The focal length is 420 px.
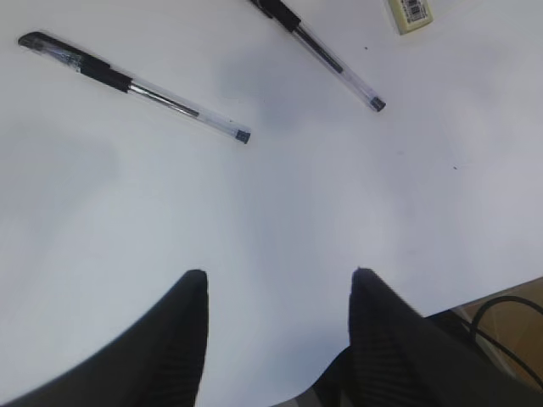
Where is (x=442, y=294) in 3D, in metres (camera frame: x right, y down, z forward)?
(0.131, 0.081, 0.322)

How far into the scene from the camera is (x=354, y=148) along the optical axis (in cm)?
30.2

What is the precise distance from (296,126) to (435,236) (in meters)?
0.136

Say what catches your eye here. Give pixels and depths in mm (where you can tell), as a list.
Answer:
- pens (135,86): 271 mm
- cable (498,299)

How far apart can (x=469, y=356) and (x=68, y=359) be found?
27.2 cm

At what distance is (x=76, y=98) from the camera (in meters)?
0.266

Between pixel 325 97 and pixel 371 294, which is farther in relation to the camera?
pixel 325 97

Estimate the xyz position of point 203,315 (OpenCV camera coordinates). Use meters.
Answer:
(-0.018, 0.034, 0.112)

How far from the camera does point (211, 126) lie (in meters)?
0.283

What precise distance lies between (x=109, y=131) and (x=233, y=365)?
181 mm

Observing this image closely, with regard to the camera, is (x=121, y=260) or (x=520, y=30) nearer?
(x=121, y=260)

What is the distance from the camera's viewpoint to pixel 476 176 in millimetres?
322

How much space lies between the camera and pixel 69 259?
271mm

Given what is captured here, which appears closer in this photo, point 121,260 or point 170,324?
point 170,324

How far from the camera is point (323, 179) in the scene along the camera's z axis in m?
0.299

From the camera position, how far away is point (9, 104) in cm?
26.0

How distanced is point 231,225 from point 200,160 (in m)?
0.050

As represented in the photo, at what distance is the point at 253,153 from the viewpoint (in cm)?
28.9
